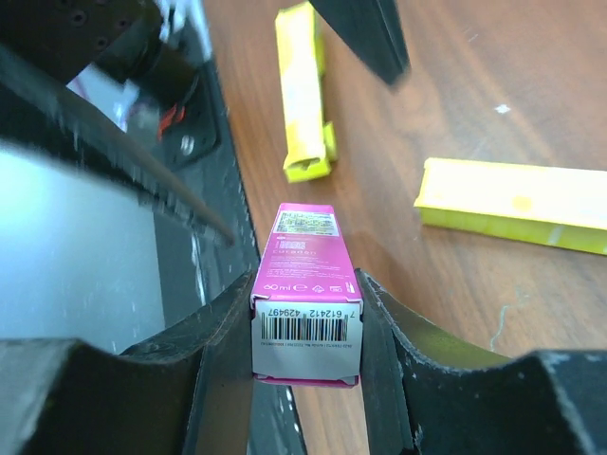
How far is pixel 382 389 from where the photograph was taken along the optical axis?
3.37 inches

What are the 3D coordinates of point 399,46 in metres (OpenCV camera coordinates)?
(0.029, -0.062, 0.122)

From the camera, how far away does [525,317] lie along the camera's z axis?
0.238 metres

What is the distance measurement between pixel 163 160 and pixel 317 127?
208mm

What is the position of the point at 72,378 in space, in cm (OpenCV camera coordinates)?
(-2.4, 1.5, 3.7)

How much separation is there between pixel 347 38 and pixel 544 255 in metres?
0.197

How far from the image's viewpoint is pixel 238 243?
34.8 centimetres

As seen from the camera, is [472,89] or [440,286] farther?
[472,89]

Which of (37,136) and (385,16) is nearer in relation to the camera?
(37,136)

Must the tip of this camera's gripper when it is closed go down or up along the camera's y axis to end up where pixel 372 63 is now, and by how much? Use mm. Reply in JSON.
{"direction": "up", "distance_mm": 79}

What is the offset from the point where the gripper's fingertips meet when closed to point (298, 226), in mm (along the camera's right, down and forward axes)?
(-5, -22, 52)

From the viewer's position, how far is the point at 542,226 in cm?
22.3

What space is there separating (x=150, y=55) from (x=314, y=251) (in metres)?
0.316

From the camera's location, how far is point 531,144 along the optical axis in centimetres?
26.5

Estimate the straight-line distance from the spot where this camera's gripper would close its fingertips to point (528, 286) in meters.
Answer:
0.172

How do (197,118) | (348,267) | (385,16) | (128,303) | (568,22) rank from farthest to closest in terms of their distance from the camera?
(197,118) → (128,303) → (568,22) → (348,267) → (385,16)

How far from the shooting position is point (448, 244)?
0.271m

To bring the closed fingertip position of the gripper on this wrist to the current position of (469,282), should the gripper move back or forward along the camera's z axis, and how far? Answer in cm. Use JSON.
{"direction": "forward", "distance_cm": 10.9}

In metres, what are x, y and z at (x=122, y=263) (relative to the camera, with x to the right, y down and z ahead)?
(-0.203, 0.033, 0.399)

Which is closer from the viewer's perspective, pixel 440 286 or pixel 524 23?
pixel 440 286

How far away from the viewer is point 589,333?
22.2 centimetres

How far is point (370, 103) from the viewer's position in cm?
33.2

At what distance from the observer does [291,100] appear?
320 millimetres

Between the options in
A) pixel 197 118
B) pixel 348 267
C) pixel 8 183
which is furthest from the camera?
pixel 8 183

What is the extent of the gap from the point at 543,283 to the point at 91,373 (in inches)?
10.43

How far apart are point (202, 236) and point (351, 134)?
6.71 inches

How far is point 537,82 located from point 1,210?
66.5 cm
